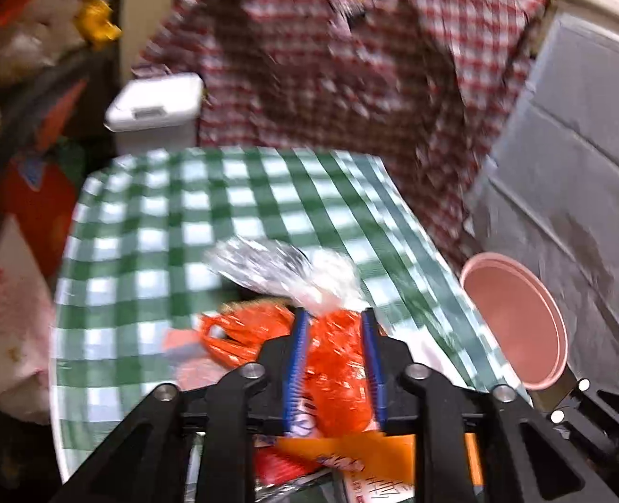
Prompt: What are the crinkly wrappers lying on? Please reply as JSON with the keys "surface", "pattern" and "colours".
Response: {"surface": "table covering", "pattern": "checked", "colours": ["green", "white"]}

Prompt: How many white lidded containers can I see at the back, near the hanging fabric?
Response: Just one

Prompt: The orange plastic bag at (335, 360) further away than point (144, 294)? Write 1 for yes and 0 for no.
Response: 0

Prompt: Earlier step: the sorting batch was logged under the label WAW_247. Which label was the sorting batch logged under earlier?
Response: WAW_247

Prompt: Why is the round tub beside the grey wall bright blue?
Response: The round tub isn't blue; it's pink.

